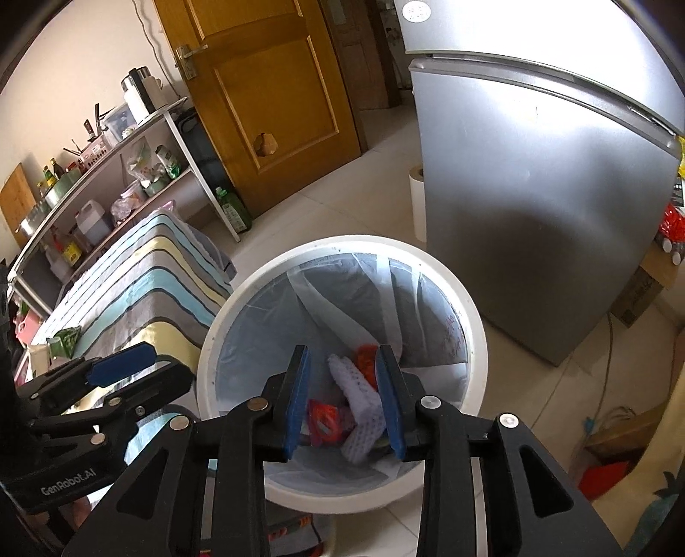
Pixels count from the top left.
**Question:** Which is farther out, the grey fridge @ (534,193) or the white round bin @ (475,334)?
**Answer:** Farther: the grey fridge

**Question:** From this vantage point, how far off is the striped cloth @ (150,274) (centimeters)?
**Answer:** 26.5 centimeters or so.

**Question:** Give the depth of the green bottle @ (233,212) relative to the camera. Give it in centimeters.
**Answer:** Depth: 112.0 centimeters.

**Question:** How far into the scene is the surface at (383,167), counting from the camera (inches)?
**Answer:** 51.7 inches.

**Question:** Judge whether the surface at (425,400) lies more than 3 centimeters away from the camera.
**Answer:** yep

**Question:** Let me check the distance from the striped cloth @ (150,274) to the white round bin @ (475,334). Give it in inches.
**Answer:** 13.7 inches or so.

